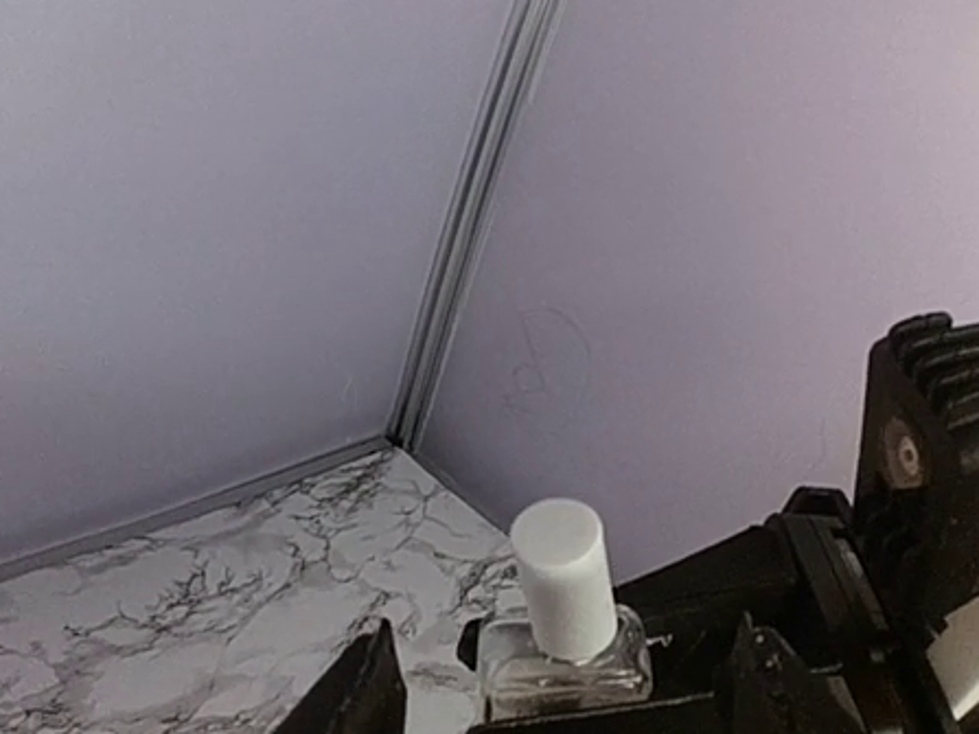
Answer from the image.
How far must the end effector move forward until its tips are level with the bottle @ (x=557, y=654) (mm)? The bottle @ (x=557, y=654) is 27mm ahead.
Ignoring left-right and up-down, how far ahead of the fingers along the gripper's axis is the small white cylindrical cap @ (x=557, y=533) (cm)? 2.9cm from the fingertips.
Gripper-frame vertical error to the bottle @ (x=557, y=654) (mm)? Move the gripper 32mm down.
